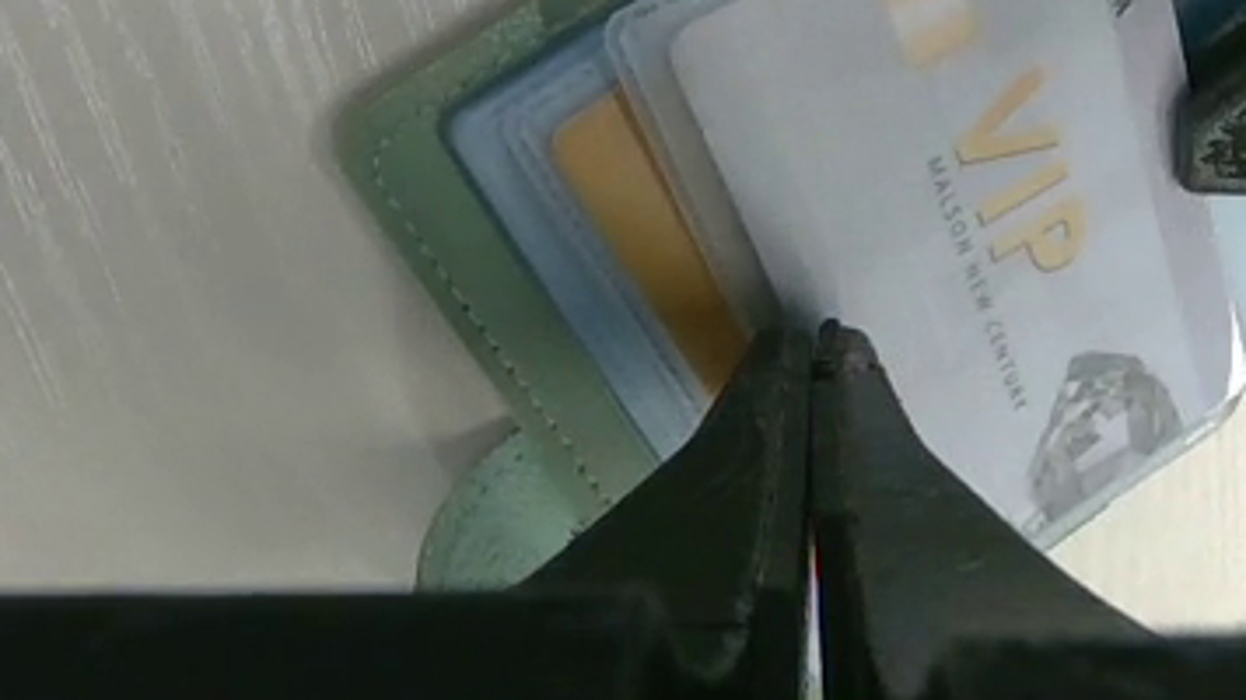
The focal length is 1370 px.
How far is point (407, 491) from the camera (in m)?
0.146
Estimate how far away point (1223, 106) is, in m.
0.153
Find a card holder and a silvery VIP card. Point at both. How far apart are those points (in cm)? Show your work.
Card holder: at (425, 194), depth ≈ 13.5 cm
Silvery VIP card: at (932, 113), depth ≈ 14.6 cm
Offset across the image ≈ 5.2 cm
Depth offset = 14.6 - 13.5 = 1.1 cm
Total distance = √(offset across the image² + depth offset²) = √(5.2² + 1.1²) = 5.3 cm
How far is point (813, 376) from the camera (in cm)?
12.9
